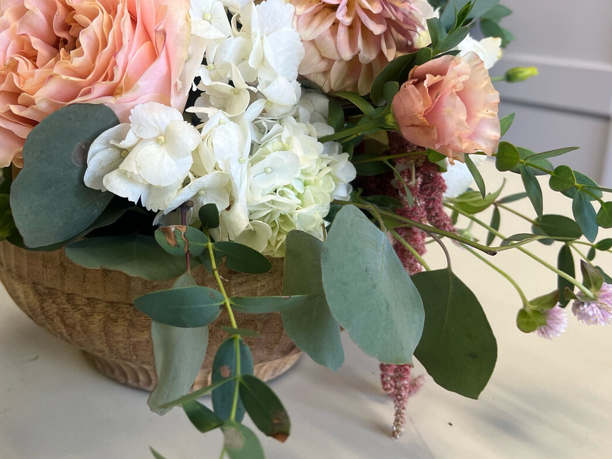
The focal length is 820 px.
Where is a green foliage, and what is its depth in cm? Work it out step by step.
Position in the image: (370, 288)
Endpoints: (338, 212), (402, 362)
Span in the image = sqrt((402 - 338)**2 + (362 - 212)**2) = 163 px
Physical span ~ 6.8 cm
Depth = focal length * physical span / span in the image = 820 * 6.8 / 163 = 34.2 cm
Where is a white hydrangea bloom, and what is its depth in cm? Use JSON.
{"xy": [233, 123], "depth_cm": 37.7}
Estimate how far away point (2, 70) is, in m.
0.371
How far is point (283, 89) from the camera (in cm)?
39.0
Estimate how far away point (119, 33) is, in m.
0.365
